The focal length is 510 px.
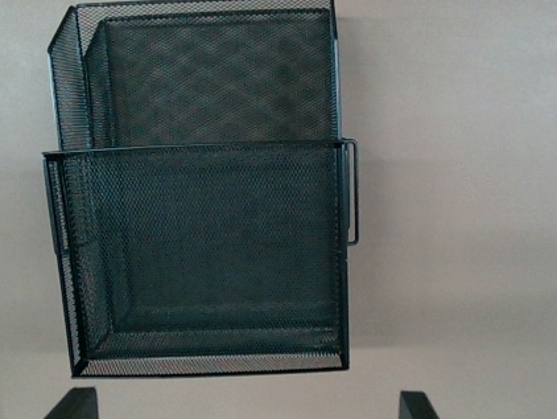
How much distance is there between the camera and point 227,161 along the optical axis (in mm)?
563

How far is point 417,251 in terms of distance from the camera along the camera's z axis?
0.576 metres

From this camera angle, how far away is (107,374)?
450mm

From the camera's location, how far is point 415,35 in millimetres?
539

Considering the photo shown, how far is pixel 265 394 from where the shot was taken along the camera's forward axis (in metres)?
0.610

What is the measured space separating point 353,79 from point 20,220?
1.332 feet

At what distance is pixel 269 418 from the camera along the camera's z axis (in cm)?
61.5

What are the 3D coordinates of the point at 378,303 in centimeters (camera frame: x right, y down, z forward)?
(11.5, 10.8, 58.7)

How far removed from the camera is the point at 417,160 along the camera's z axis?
56.0 centimetres

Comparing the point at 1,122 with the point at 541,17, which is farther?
the point at 1,122

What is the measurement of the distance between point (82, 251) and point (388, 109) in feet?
1.132

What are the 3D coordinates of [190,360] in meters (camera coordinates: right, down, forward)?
(-0.079, 0.136, 0.462)

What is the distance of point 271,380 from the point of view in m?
0.607

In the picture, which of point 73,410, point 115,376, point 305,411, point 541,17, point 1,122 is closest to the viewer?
point 73,410

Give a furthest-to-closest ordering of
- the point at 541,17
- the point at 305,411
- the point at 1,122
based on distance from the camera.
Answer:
the point at 305,411, the point at 1,122, the point at 541,17

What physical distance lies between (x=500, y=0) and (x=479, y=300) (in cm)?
32.8

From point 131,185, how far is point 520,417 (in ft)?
1.754

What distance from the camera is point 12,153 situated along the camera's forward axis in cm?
57.4

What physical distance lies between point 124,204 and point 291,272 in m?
0.201

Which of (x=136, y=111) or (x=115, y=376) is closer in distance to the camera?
(x=115, y=376)

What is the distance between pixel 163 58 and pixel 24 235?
0.847 ft

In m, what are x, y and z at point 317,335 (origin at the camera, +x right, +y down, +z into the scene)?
(0.039, 0.127, 0.513)

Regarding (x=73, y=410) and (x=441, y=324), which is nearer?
(x=73, y=410)
